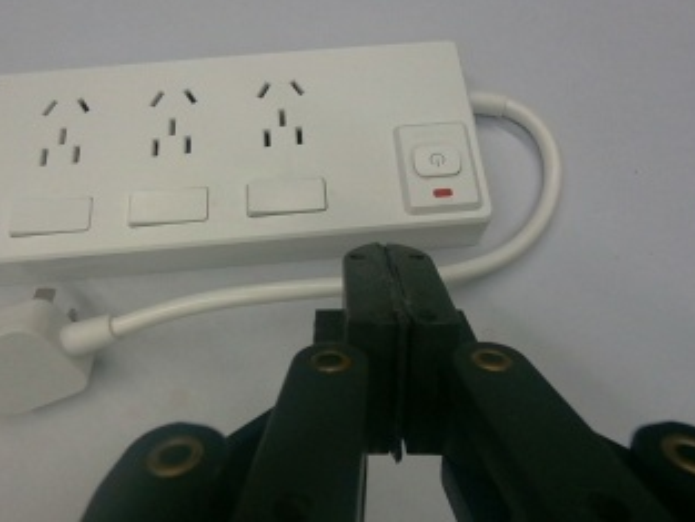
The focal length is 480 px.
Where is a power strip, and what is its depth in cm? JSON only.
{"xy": [149, 167], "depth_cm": 18.8}
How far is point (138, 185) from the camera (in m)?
0.186
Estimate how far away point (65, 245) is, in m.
0.177
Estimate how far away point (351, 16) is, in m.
0.246
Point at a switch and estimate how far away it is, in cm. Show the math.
Position in the image: (43, 216)
Edge pixels: (9, 217), (89, 217)
Span in the image = 89 - 9 = 80 px
Actual span ≈ 3.0 cm
Depth = focal length · actual span / span in the image = 480 · 3.0 / 80 = 18.0 cm
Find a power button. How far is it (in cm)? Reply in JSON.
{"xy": [438, 161], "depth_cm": 18.4}
